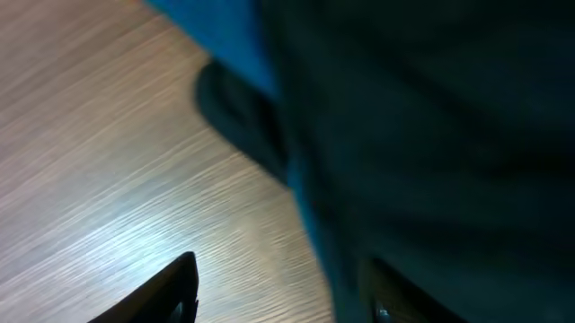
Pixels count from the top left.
Which way is the blue hem at [225, 36] from the gripper, left or right?

left

Whether the dark cloth at [431, 135] is to the gripper's right.

yes

Relative to the claw's center line in the wrist camera, how far up or down is the blue hem at [225, 36]? Give it in cm. Digits only. Count down as positive.

-6.7

What forward advance puts the fingertips level with the dark cloth at [431, 135]? Give it in cm. Digits only.

7.2

Distance the end effector must still advance to come level with the blue hem at [225, 36]? Give it in cm. Digits only.

12.7

